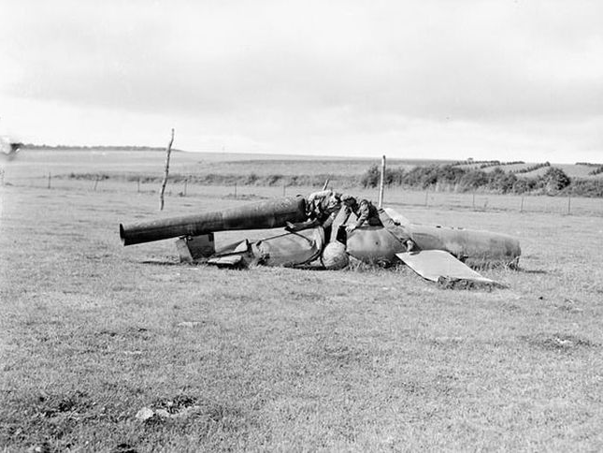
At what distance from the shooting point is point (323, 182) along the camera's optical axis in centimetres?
6550

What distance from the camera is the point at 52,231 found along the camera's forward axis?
19.0 meters

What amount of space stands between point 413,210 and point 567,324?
92.0 ft

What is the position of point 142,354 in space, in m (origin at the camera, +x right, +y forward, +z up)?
(-1.83, 6.99, -1.47)

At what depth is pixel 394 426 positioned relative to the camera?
533 centimetres

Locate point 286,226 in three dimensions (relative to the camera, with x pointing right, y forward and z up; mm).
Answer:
(-345, 14015, 11)

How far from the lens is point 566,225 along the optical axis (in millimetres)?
29760

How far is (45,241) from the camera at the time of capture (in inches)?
643

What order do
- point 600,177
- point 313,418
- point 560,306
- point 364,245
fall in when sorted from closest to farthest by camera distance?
point 313,418
point 560,306
point 364,245
point 600,177

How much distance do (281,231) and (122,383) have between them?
51.6 ft

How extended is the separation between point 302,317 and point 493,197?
45.7 m

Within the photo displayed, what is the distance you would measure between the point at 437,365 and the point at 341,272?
6.43m

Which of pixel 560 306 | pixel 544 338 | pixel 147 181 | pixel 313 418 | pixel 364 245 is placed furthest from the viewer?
pixel 147 181

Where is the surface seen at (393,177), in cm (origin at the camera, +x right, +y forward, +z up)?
(971, 6438, 520)

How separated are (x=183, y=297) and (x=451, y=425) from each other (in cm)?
588

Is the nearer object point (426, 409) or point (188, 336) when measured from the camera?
point (426, 409)

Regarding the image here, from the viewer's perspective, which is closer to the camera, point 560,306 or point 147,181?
point 560,306

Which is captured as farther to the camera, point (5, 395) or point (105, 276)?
point (105, 276)

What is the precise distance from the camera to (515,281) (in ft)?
42.1

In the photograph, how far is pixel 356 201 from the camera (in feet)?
46.0

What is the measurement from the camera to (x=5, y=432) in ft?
15.8

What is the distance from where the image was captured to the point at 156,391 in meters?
5.88

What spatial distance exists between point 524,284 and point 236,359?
760cm
